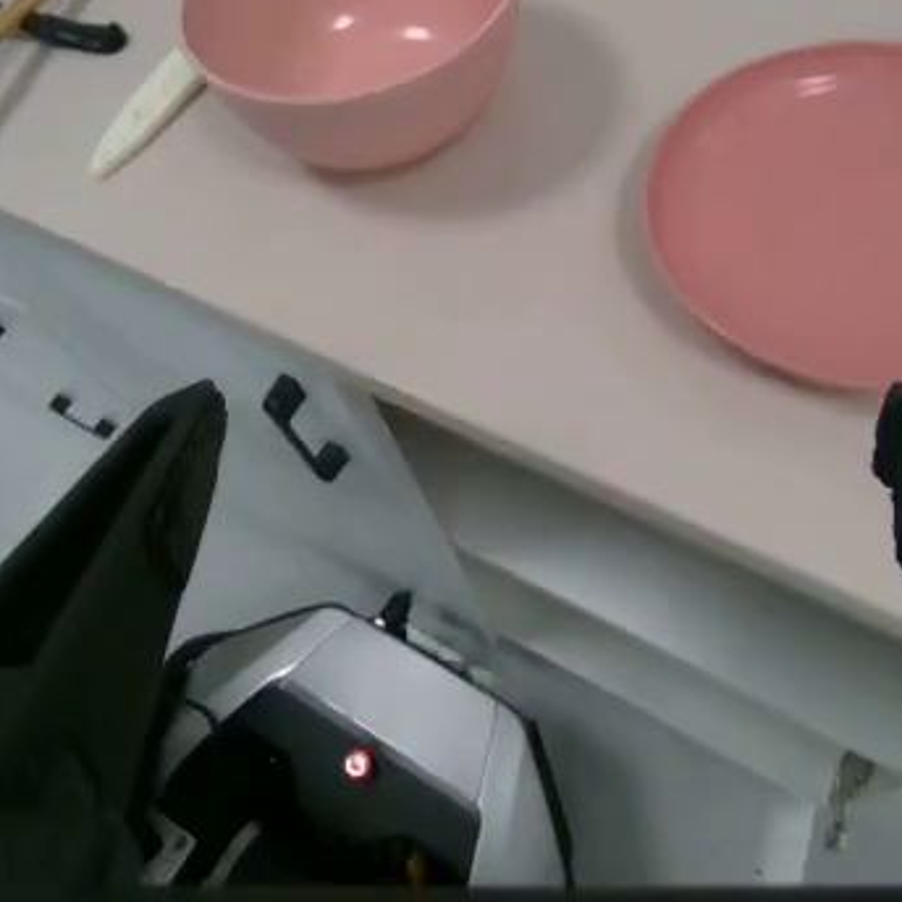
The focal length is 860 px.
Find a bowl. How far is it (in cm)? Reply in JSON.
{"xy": [350, 53], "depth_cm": 42.0}
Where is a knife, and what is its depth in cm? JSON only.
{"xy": [148, 116], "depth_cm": 42.5}
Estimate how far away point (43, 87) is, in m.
0.46
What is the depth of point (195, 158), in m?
0.41
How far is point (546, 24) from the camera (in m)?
0.42
